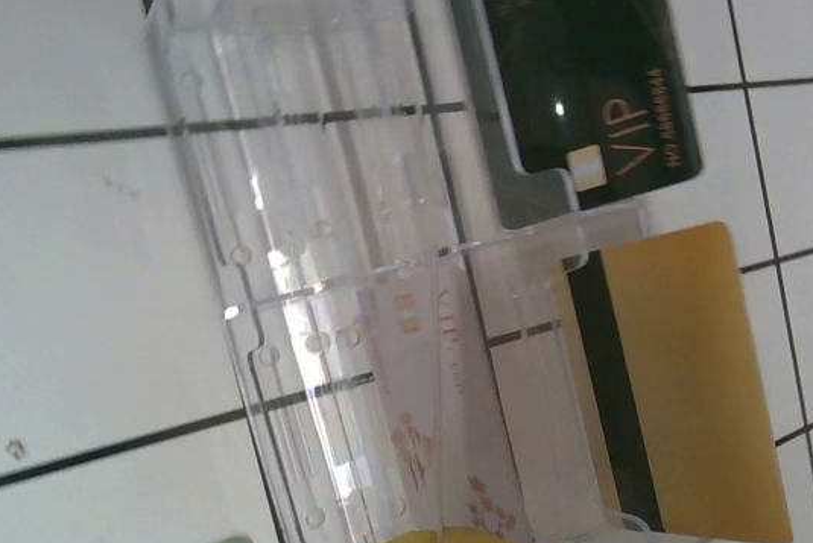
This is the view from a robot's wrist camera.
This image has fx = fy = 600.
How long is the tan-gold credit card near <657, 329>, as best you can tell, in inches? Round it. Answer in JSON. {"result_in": 3}
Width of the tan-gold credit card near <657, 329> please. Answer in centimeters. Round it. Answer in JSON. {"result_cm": 5}
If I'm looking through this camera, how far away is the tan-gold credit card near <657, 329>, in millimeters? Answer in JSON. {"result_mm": 165}
